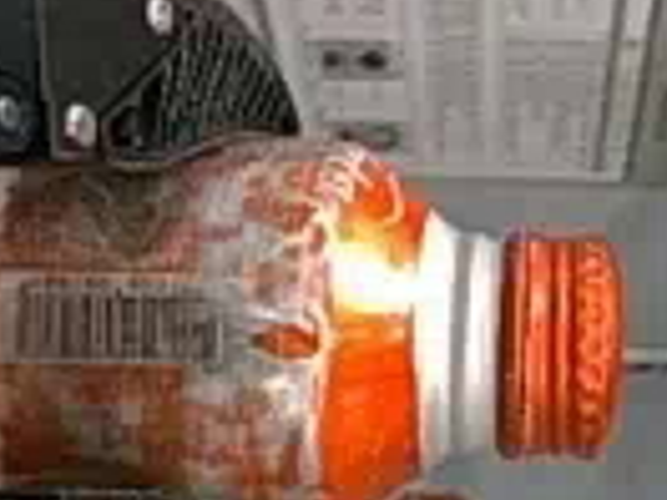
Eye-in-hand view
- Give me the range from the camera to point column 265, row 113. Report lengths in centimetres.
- Around 18.7 centimetres.
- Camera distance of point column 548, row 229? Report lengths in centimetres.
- Around 37.5 centimetres.
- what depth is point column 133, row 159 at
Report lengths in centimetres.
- Around 15.4 centimetres.
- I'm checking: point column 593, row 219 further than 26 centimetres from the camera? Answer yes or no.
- Yes.
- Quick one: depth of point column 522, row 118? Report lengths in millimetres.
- Around 325 millimetres.
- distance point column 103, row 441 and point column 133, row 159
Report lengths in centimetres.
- Around 3.7 centimetres.
